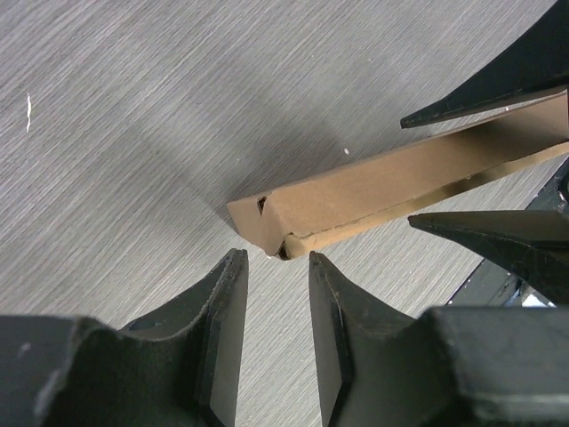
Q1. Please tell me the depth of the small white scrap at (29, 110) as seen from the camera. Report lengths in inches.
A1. ~9.3 in.

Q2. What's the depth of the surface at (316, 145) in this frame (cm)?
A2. ~29.7 cm.

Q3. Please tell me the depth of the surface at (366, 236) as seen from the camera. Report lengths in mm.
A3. ~321 mm.

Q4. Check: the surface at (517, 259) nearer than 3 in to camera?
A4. No.

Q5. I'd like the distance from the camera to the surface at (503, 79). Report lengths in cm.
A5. ~13.2 cm.

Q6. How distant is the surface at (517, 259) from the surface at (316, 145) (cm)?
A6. ~18.6 cm.

